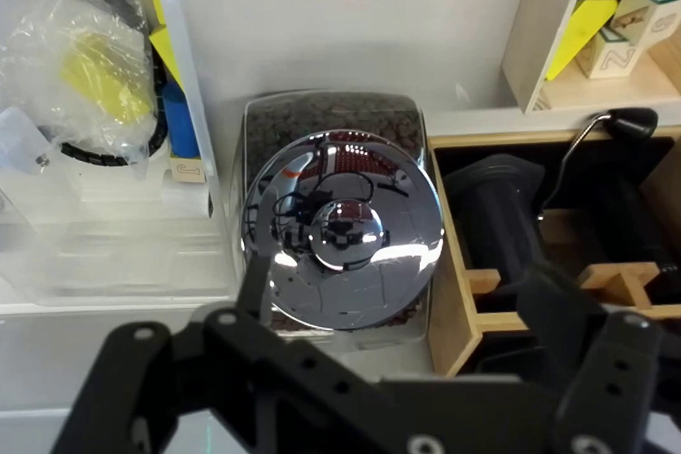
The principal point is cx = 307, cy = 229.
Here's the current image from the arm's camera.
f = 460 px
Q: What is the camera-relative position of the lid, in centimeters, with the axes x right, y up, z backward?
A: (2.2, 1.7, -28.4)
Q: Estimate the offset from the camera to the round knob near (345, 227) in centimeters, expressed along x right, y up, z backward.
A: (2.3, 0.0, -28.2)
